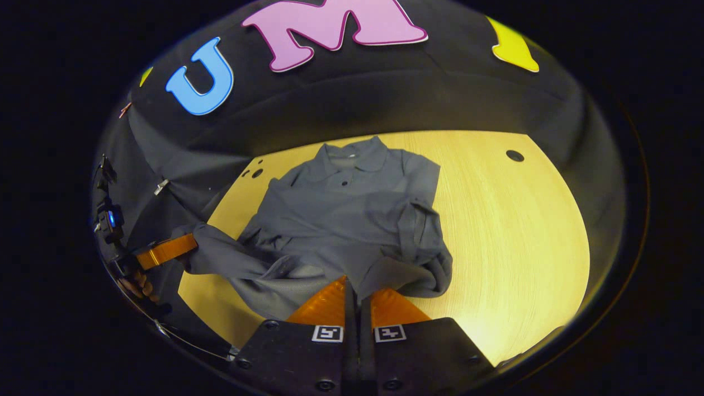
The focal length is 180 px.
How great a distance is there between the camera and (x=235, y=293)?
277 millimetres

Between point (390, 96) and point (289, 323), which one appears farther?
point (390, 96)

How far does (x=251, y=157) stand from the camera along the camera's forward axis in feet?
2.417

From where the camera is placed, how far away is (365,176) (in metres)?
0.418

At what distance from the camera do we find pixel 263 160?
2.333ft

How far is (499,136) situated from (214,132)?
101.8cm

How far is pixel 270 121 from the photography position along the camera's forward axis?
0.492 meters

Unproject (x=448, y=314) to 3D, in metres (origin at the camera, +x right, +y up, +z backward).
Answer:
(0.133, -0.180, -0.169)

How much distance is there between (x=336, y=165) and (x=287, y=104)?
0.829 ft

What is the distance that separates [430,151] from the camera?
1.388ft

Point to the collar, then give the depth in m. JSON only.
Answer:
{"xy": [373, 160], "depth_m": 0.444}

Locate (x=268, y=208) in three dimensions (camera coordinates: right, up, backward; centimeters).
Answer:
(-19.6, -2.7, -38.6)

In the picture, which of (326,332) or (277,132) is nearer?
(326,332)

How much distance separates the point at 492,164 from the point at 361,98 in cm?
37.6

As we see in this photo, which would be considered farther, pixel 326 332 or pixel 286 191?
pixel 286 191

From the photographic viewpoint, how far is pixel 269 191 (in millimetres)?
428

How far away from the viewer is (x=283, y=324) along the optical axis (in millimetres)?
63

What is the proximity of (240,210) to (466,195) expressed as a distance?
617 millimetres
